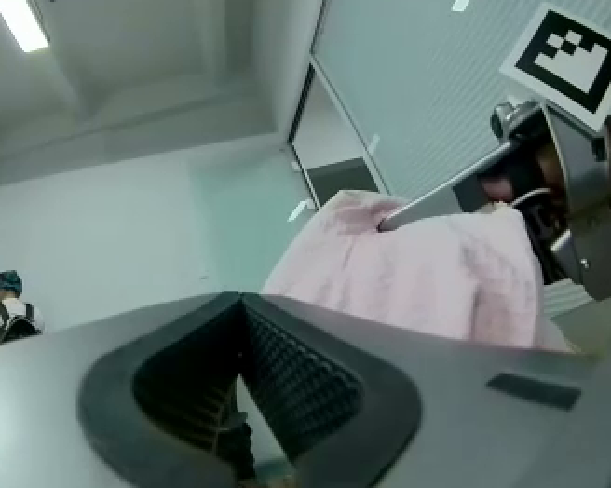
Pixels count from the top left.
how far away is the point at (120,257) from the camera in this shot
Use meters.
Around 1.8 m.
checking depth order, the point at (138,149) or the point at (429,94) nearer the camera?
It's the point at (429,94).
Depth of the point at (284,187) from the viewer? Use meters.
That's 2.2 m.
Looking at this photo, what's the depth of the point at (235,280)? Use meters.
The camera is 2.0 m from the point at (235,280).
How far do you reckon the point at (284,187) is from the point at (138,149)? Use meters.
~1.3 m
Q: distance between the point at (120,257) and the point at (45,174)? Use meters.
About 1.2 m, straight-line.
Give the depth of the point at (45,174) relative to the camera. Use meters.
The camera is 1.8 m from the point at (45,174).
